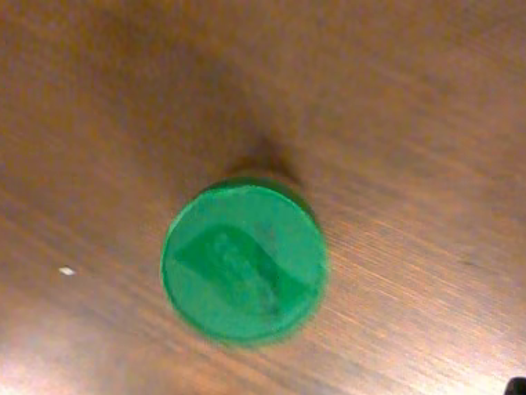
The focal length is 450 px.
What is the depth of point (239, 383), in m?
0.28
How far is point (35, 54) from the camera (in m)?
0.24
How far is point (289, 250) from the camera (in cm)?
17.6
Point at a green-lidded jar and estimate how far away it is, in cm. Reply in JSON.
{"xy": [245, 267], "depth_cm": 17.9}
